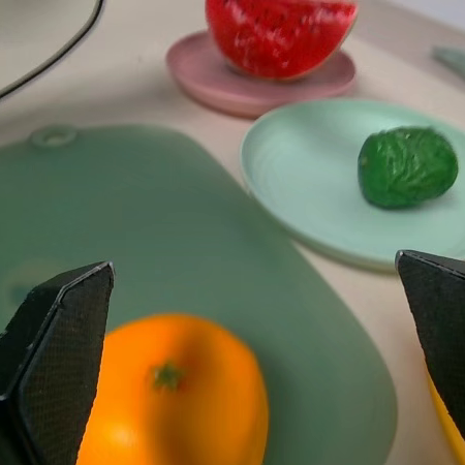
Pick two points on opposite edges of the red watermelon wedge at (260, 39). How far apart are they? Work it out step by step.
True size: about 12.6 cm
Edge pixels: (214, 39), (343, 39)
Size in pixels = 343 - 214 = 129 px
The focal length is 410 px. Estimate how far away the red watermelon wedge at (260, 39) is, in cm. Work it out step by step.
Distance from the camera = focal length * true size / size in pixels = 410 * 12.6 / 129 = 40.0 cm
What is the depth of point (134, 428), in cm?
12.1
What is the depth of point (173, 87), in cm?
40.9
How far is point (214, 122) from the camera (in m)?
0.364
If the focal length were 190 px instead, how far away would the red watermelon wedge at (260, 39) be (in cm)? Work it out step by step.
Distance from the camera = focal length * true size / size in pixels = 190 * 12.6 / 129 = 18.6 cm
